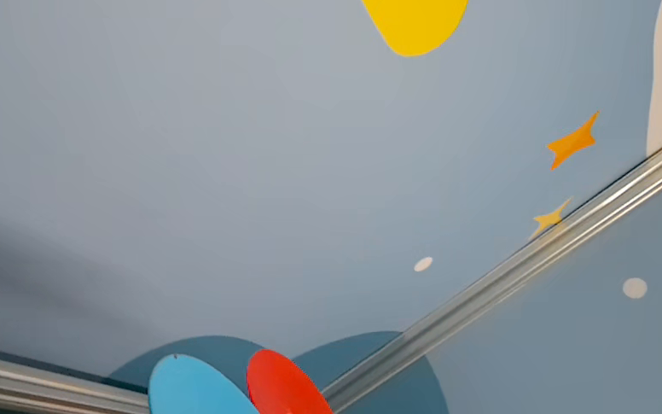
camera depth of point [258, 109]: 461 mm.
Euclidean distance point [32, 47] to point [258, 109]: 170 mm.
lens-to-point [2, 176] distance: 380 mm.
point [124, 51] camera distance: 374 mm.
